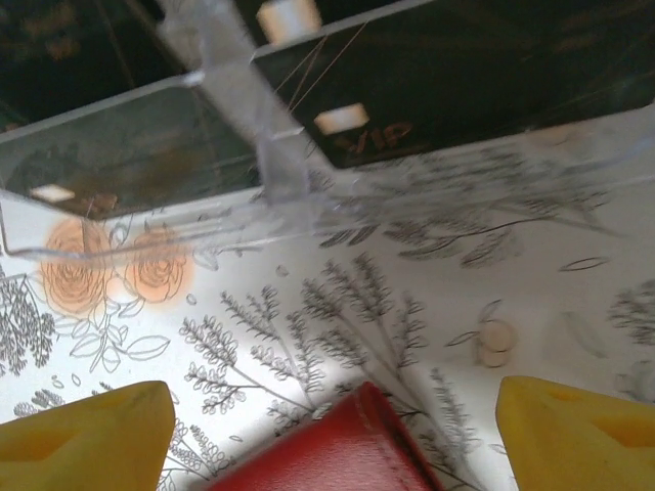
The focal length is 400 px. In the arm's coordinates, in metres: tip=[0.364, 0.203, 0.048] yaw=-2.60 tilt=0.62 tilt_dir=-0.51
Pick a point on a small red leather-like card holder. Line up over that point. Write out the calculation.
Small red leather-like card holder: pixel (338, 450)
Going straight down, the gripper lands at: (368, 368)
Gap right in the image ≈ -0.005 m
Gap up in the image ≈ -0.019 m
Image right, in the arm's axes = (cos(yaw), sin(yaw)) = (cos(-2.60), sin(-2.60)) = (-0.857, -0.516)
Image up, in the arm's axes = (-sin(yaw), cos(yaw)) = (0.516, -0.857)
Move = gap right × image right + gap up × image up = -0.005 × (-0.857, -0.516) + (-0.019) × (0.516, -0.857) = (-0.006, 0.019) m
Goal = tip + move = (0.364, 0.203) + (-0.006, 0.019) = (0.358, 0.222) m
Length of the move = √((-0.006)² + 0.019²) = 0.01992 m
Lined up already (within 0.02 m)? 0.01992 < 0.02, so yes
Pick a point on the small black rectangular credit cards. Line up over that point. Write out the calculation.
Small black rectangular credit cards: pixel (470, 72)
Going straight down, the gripper lands at: (368, 368)
Gap right in the image ≈ 0.034 m
Gap up in the image ≈ 0.072 m
Image right, in the arm's axes = (cos(yaw), sin(yaw)) = (cos(-2.60), sin(-2.60)) = (-0.857, -0.516)
Image up, in the arm's axes = (-sin(yaw), cos(yaw)) = (0.516, -0.857)
Move = gap right × image right + gap up × image up = 0.034 × (-0.857, -0.516) + 0.072 × (0.516, -0.857) = (0.008, -0.079) m
Goal = tip + move = (0.364, 0.203) + (0.008, -0.079) = (0.372, 0.124) m
Length of the move = √(0.008² + (-0.079)²) = 0.079 m
Lined up already (within 0.02 m)? 0.079 ≥ 0.02, so no
